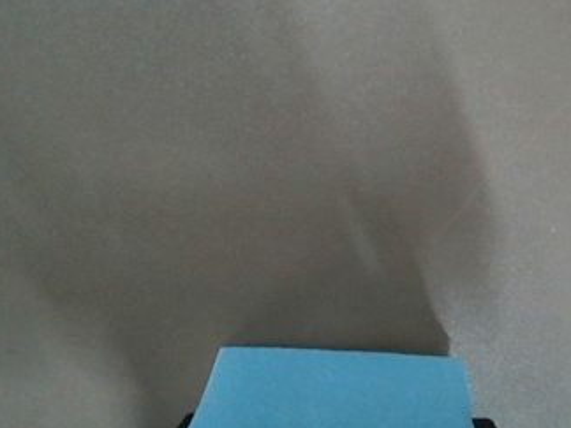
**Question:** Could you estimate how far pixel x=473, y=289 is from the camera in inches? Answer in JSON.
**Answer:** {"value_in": 6.7}

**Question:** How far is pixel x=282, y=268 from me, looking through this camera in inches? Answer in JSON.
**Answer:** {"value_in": 6.6}

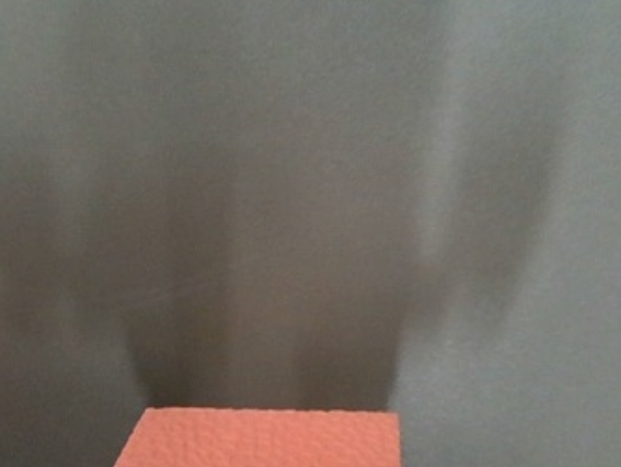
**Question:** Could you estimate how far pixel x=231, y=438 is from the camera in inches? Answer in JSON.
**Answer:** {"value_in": 6.0}

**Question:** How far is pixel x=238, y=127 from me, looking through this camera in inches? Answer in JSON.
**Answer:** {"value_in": 7.0}

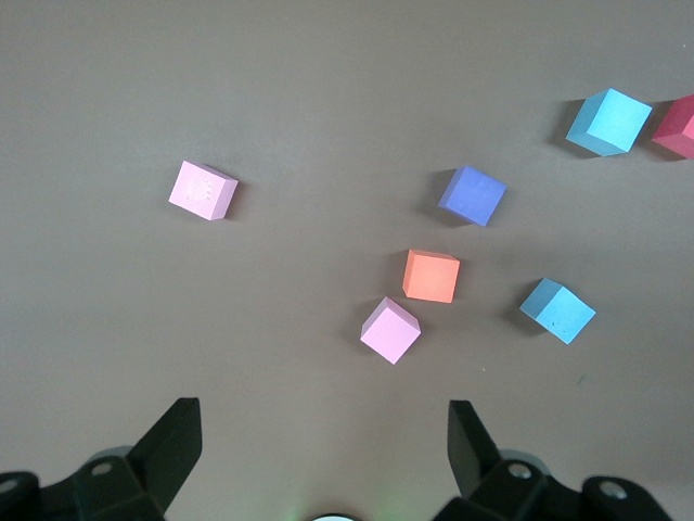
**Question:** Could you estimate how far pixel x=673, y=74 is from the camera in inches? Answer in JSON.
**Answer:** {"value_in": 22.6}

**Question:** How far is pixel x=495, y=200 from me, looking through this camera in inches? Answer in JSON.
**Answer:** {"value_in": 21.7}

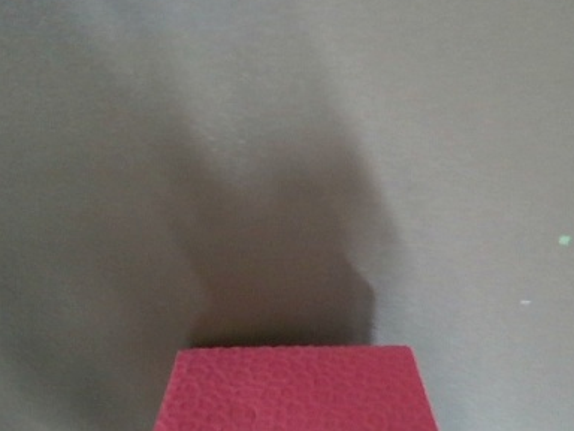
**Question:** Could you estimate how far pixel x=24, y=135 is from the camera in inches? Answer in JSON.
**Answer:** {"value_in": 5.0}

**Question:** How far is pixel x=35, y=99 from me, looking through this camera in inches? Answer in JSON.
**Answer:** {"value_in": 4.9}

